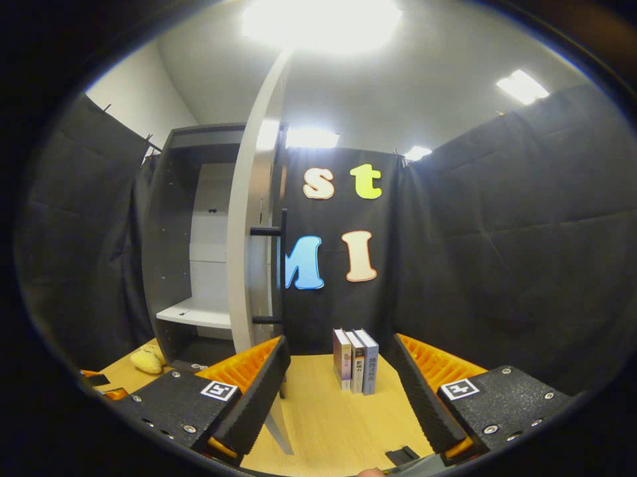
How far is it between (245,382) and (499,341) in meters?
0.83

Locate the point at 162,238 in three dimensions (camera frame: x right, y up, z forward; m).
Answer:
(-0.455, 0.004, 0.490)

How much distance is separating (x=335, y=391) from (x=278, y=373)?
0.69 m

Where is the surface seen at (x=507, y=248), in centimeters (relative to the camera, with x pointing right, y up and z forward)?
(65.5, -3.4, 52.2)

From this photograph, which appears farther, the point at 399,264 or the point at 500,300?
the point at 399,264

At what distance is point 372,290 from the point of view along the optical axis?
1077 mm

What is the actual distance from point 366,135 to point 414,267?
83.48 inches

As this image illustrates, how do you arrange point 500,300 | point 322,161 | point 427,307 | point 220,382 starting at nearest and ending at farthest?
point 220,382, point 500,300, point 427,307, point 322,161

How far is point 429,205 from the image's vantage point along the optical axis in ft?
3.09

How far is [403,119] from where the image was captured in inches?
78.06

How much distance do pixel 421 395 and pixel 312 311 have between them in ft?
3.36

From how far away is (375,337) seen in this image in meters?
1.01

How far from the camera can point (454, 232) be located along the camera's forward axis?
773 mm

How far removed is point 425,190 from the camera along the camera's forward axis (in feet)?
3.22

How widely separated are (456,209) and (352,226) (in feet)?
1.86

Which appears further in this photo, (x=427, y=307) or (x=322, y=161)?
(x=322, y=161)

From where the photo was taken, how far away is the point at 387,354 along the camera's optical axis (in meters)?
0.99

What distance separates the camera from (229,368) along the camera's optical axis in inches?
3.53

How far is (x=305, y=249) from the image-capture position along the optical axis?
1.10 metres

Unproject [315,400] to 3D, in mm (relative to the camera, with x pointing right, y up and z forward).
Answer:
(-31, -609, 507)

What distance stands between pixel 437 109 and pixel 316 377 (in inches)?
111.44

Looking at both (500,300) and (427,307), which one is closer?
(500,300)

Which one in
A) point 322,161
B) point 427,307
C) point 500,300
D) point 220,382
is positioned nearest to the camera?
point 220,382
